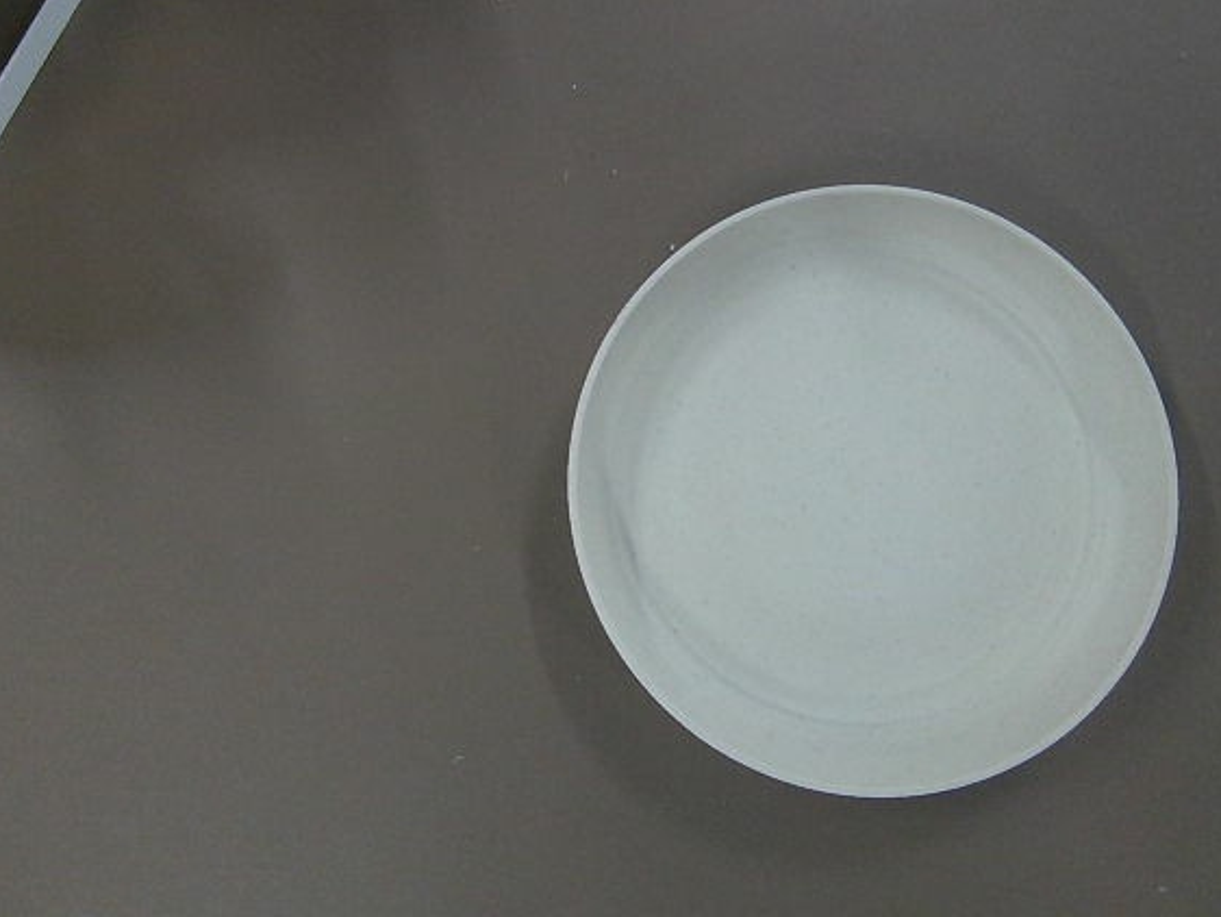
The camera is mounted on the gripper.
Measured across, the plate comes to 8.2 inches.
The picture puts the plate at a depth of 14.0 inches.
